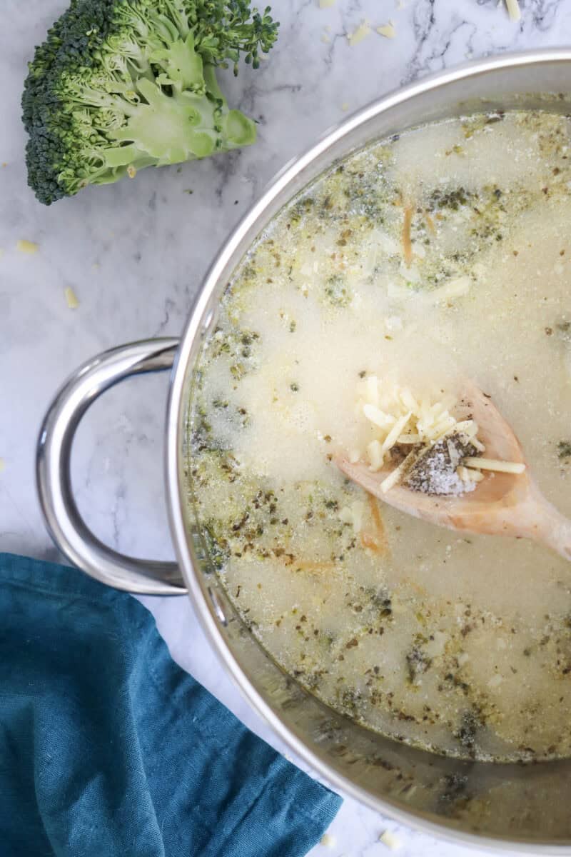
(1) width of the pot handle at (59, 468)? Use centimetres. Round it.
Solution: About 8 cm across.
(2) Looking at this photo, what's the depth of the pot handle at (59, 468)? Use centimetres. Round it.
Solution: Roughly 42 cm.
